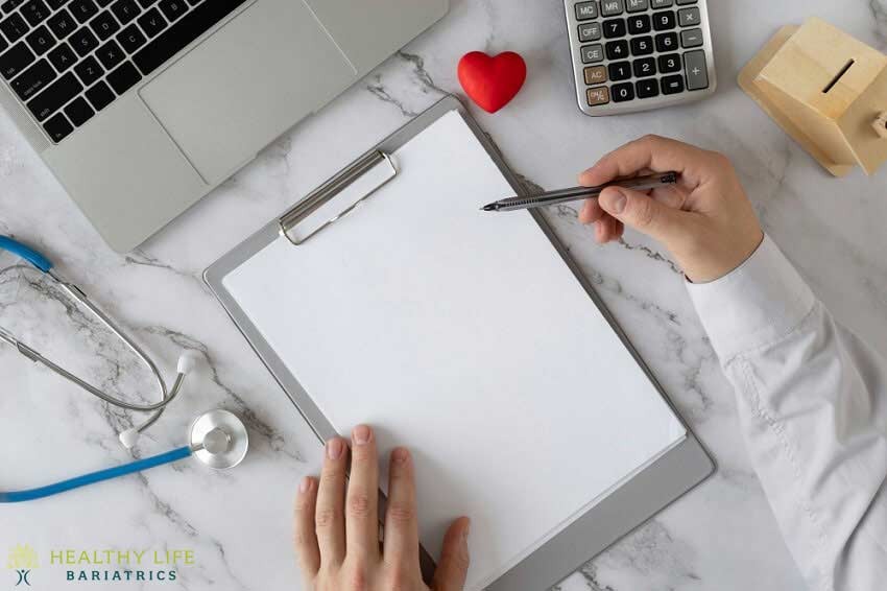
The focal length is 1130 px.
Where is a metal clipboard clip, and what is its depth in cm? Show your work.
Location: (334, 191)
Edges: (281, 234), (390, 156)
Span in the image = sqrt((390 - 281)**2 + (234 - 156)**2) = 134 px
True span ~ 9.9 cm
Distance from the camera = focal length * true span / span in the image = 1130 * 9.9 / 134 = 83.5 cm
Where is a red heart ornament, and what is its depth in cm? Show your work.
Location: (492, 78)
Edges: (459, 78), (526, 77)
Span in the image = sqrt((526 - 459)**2 + (78 - 77)**2) = 67 px
True span ~ 4.8 cm
Distance from the camera = focal length * true span / span in the image = 1130 * 4.8 / 67 = 81.0 cm
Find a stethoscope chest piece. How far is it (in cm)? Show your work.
Location: (219, 440)
Edges: (196, 419), (242, 461)
Span in the image = sqrt((242 - 196)**2 + (461 - 419)**2) = 62 px
True span ~ 4.7 cm
Distance from the camera = focal length * true span / span in the image = 1130 * 4.7 / 62 = 85.7 cm
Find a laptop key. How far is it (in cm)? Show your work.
Location: (55, 96)
Edges: (33, 113), (76, 79)
Span in the image = sqrt((76 - 33)**2 + (113 - 79)**2) = 55 px
True span ~ 3.9 cm
Distance from the camera = focal length * true span / span in the image = 1130 * 3.9 / 55 = 80.1 cm
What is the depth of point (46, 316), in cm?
85.9
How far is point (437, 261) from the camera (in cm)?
83.6
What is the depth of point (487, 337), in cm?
83.6
